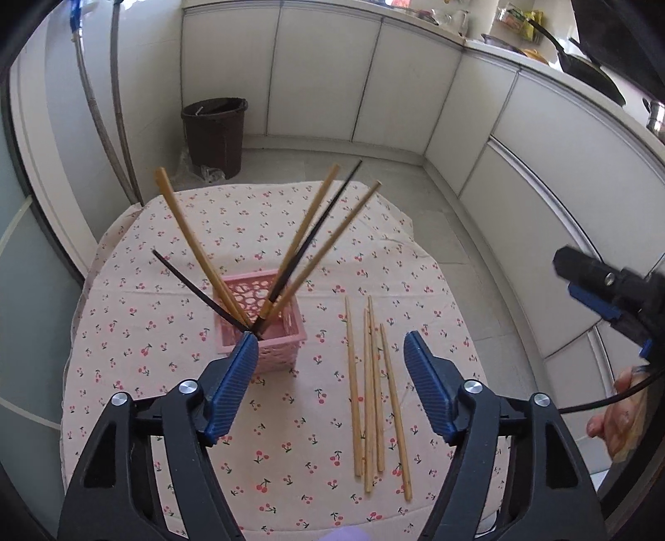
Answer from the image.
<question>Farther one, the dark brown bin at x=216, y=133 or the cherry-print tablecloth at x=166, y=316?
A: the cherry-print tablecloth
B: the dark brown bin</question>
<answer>B</answer>
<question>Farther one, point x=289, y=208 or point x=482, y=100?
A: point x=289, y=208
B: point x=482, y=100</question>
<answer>B</answer>
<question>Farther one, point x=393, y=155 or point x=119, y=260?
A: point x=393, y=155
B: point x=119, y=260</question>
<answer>A</answer>
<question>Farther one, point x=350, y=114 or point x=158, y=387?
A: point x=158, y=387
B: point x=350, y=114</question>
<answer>B</answer>
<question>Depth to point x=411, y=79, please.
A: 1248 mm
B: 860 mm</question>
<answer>B</answer>
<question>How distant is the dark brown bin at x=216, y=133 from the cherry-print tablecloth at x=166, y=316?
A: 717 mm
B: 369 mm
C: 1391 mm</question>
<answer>A</answer>
